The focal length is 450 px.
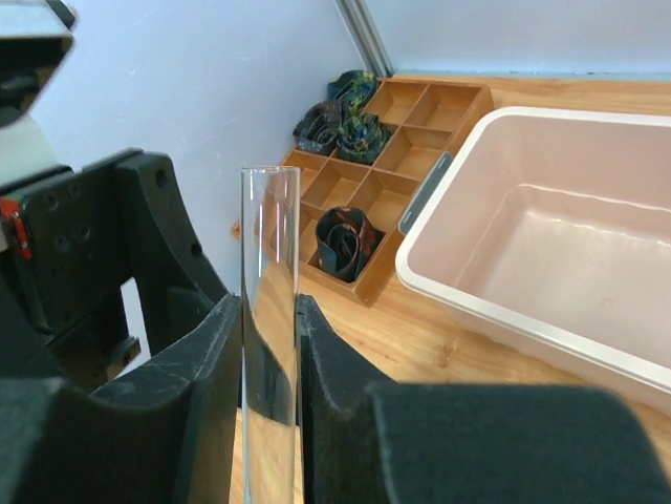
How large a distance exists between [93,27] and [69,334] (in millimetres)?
473

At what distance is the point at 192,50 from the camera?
576 mm

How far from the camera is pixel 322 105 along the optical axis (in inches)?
29.04

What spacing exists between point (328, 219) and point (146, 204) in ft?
1.46

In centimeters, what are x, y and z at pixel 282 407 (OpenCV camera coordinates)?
(-1.5, 4.4, 12.6)

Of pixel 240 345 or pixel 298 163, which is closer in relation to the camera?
pixel 240 345

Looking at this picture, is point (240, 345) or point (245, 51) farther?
point (245, 51)

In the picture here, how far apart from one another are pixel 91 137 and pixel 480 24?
556mm

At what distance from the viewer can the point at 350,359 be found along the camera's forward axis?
0.303 feet

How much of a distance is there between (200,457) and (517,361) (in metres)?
0.46

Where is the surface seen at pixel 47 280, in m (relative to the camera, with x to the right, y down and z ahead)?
(-0.092, 0.009, 0.134)

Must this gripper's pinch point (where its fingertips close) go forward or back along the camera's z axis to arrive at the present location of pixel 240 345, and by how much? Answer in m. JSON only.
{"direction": "back", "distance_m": 0.024}

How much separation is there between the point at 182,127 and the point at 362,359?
0.58 m

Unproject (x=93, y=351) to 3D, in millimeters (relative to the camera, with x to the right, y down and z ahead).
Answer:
(-90, 37, 159)

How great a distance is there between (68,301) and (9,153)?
0.05m

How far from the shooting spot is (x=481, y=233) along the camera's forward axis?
51.9 cm

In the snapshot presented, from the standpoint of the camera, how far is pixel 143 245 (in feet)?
0.54

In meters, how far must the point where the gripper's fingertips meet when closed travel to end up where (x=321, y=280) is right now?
0.46

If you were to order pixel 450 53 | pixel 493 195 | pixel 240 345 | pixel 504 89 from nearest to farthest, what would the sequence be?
1. pixel 240 345
2. pixel 493 195
3. pixel 504 89
4. pixel 450 53

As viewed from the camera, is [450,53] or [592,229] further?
[450,53]

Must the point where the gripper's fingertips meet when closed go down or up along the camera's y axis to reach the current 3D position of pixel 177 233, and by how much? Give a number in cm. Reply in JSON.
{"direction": "up", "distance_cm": 2.6}

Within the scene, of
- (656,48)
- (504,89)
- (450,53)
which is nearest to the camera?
(656,48)

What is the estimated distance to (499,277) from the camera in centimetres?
53.0

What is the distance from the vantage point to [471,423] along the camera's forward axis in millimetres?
33

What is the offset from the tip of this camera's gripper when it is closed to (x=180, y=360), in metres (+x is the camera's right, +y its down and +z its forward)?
(-0.010, 0.003, -0.059)

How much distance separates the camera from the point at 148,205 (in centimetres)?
15.6

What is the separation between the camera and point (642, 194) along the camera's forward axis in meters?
0.45
